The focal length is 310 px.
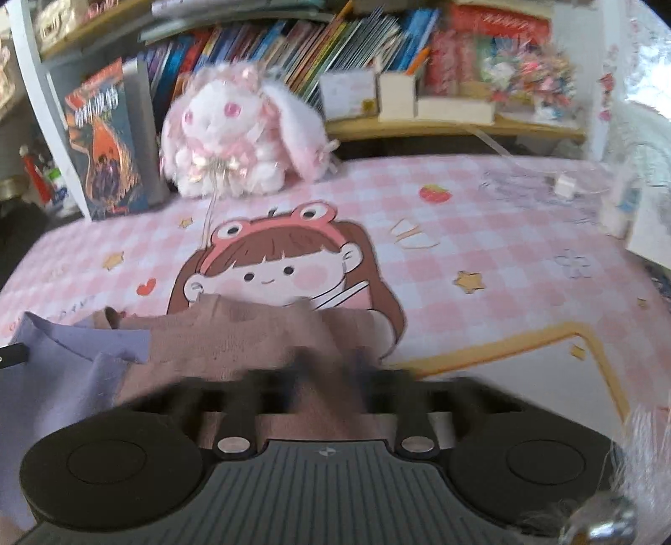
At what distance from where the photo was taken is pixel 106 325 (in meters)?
0.23

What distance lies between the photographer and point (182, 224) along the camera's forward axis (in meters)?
0.36

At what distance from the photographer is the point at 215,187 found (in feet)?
1.19

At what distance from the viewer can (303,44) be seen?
0.37m

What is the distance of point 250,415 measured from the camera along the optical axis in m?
0.07

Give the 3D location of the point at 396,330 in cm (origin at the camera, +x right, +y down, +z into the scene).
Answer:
(5.1, 3.7, 21.8)

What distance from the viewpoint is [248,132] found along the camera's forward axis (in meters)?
0.32

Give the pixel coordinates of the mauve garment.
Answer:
(235, 335)

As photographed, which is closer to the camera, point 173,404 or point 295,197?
point 173,404

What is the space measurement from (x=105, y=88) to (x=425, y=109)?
1.542 ft

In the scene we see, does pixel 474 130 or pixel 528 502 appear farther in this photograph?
pixel 474 130

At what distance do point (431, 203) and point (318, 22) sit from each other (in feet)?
1.07

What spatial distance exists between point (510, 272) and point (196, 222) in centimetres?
34.6

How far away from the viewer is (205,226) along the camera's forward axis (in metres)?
0.35

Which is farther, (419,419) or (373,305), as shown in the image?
(373,305)

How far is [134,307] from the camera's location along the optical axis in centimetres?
27.1

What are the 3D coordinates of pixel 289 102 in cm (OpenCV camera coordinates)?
(-3.9, -20.2, 31.5)

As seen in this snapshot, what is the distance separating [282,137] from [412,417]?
338 millimetres
